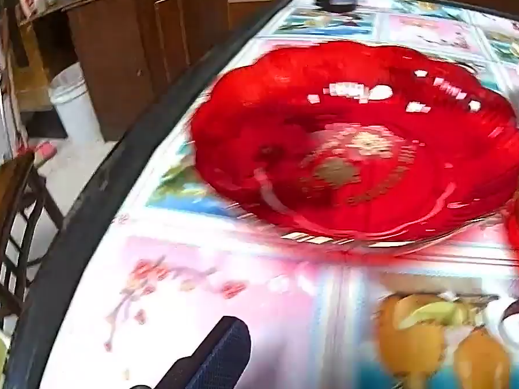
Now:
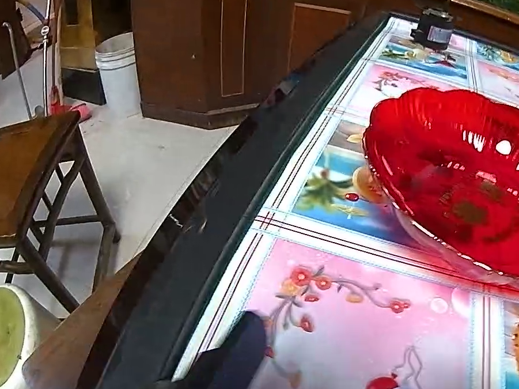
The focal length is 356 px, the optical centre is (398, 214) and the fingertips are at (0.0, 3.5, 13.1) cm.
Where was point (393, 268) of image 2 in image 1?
[234, 248]
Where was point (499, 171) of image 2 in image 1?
[380, 120]
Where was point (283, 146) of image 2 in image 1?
[152, 142]
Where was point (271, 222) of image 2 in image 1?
[125, 220]
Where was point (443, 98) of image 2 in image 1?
[307, 55]
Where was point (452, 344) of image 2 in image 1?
[290, 329]
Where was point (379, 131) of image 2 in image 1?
[222, 104]
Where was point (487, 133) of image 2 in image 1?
[362, 82]
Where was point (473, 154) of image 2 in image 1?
[348, 107]
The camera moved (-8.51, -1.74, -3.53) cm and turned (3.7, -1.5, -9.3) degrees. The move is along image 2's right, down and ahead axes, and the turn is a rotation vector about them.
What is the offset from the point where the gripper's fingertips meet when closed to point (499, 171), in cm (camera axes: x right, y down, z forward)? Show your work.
Same point in image 1: (380, 120)
Lens distortion: small
With the camera's turn undone = (380, 120) rotated by (-3.7, 1.5, 9.3) degrees = (403, 143)
Shift in x = 403 - 499 = -96 px
Pixels from centre = 403 - 398 = 5 px
Depth = (focal length × move right - pixels from centre × move ahead) / shift = (356 × (-8.51) - 5 × (-3.53)) / (-96) = (-3029.56 - (-17.65)) / (-96) = -3011.91 / (-96) = 31.4 cm
Right of the camera ≈ 9.1 cm
Down from the camera ≈ -3.9 cm
Offset = (right, down, depth) - fingertips = (9.1, -3.9, 31.4) - (0.0, 3.5, 13.1) = (9.1, -7.4, 18.3) cm
Is that point where the fingertips would close? no
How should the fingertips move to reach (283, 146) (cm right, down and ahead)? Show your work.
Same point in image 1: (152, 142)
Lens distortion: too large to triangulate
Estimated depth ≈ 26.9 cm
Right of the camera ≈ -9.1 cm
Down from the camera ≈ -5.4 cm
Offset = (right, down, depth) - fingertips = (-9.1, -5.4, 26.9) - (0.0, 3.5, 13.1) = (-9.1, -8.9, 13.8) cm
Is that point where the fingertips would close? no
